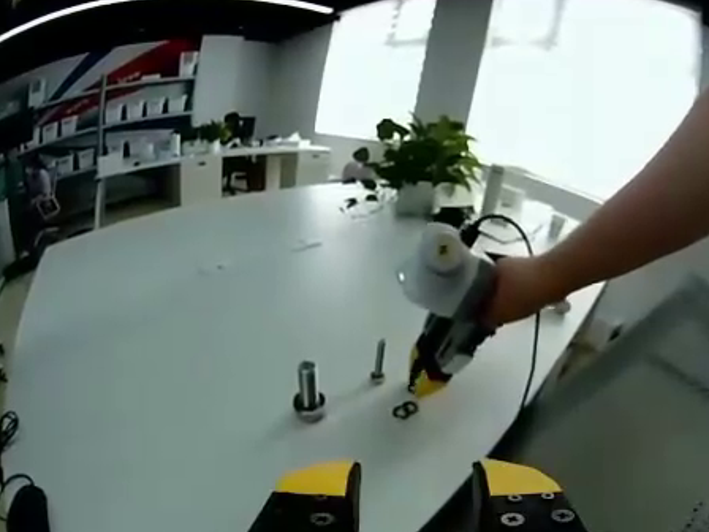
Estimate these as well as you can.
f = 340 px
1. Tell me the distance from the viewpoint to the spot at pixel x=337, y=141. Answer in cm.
approximately 407.1 centimeters
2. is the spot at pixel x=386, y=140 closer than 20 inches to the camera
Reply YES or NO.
NO
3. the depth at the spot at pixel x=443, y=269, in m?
approximately 0.268 meters
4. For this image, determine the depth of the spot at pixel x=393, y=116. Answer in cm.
approximately 342.4 centimeters
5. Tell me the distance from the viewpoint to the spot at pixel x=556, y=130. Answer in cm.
approximately 215.7 centimeters
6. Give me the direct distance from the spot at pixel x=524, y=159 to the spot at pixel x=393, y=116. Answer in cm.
approximately 157.8 centimeters
